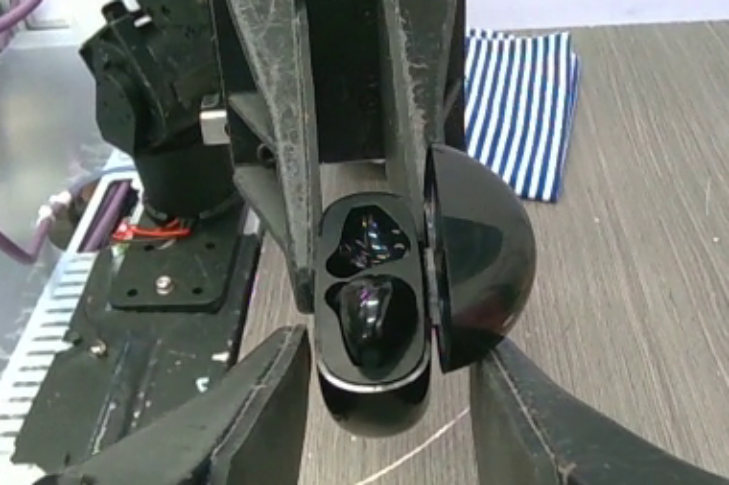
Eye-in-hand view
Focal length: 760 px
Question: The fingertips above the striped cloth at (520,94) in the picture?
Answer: no

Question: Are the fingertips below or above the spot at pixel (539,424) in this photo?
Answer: above

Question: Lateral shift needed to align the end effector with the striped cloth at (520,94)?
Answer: right by 9.4 centimetres

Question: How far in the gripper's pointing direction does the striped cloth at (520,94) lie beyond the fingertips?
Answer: 37.3 centimetres

